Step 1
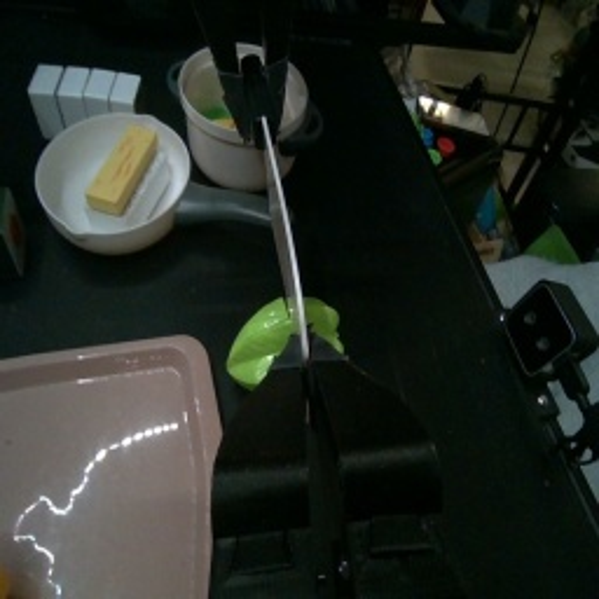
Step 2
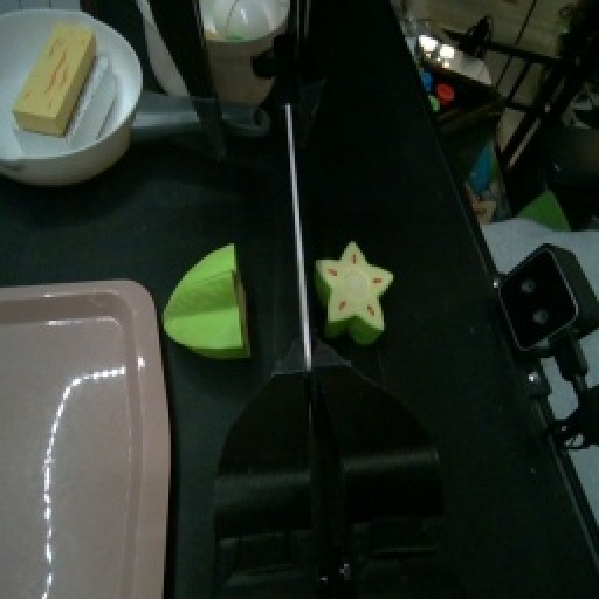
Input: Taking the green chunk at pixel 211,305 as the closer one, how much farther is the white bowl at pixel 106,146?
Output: approx. 4.4 cm
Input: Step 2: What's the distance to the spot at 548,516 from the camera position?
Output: approx. 22.0 cm
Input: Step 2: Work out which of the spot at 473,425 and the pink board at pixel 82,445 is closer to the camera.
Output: the pink board at pixel 82,445
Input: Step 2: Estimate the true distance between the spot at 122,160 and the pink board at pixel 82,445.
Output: approx. 15.1 cm
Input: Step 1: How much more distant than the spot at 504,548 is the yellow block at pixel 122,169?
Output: approx. 5.7 cm
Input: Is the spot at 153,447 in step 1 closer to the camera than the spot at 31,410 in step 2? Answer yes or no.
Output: no
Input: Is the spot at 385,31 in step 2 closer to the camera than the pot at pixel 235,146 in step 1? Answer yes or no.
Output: no
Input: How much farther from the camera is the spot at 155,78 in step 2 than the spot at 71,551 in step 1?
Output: 9.8 cm
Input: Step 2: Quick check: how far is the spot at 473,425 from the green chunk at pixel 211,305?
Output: approx. 17.3 cm
